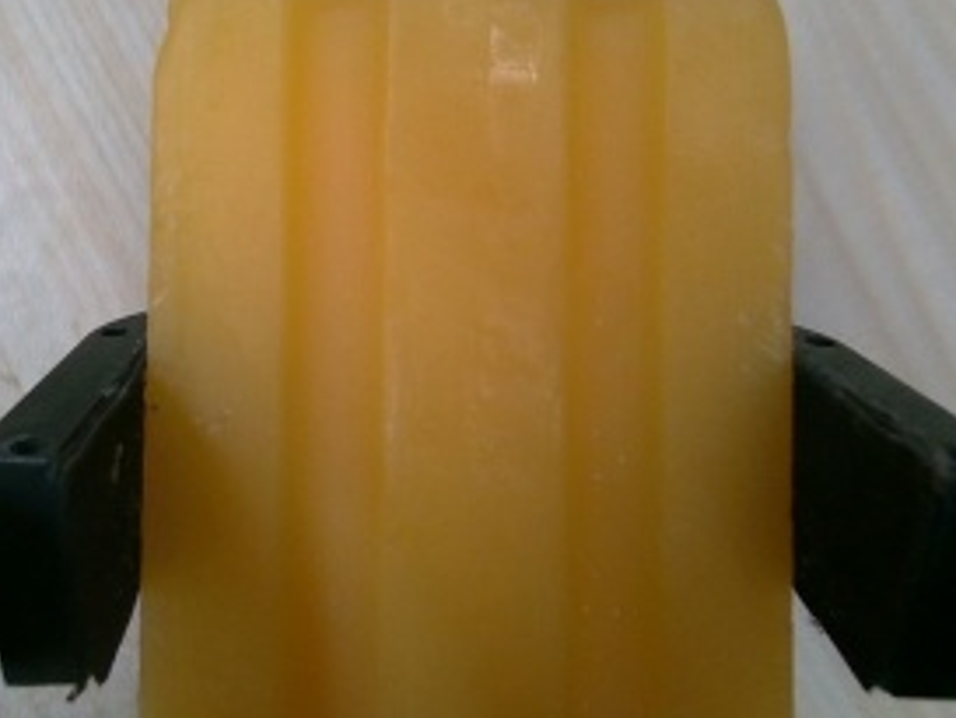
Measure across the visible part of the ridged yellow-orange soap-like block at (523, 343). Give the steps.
Actual size ≈ 6.7 cm
Opposite edges: (148, 343), (789, 343)
Apparent size = 789 − 148 = 641 px
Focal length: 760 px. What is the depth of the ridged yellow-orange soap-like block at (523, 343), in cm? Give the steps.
Distance from the camera = focal length × actual size ÷ apparent size = 760 × 6.7 ÷ 641 = 7.9 cm
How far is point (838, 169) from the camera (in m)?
0.146
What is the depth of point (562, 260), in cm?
7.8
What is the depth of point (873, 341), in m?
0.145
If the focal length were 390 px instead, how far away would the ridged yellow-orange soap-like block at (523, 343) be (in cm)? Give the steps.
Distance from the camera = focal length × actual size ÷ apparent size = 390 × 6.7 ÷ 641 = 4.1 cm
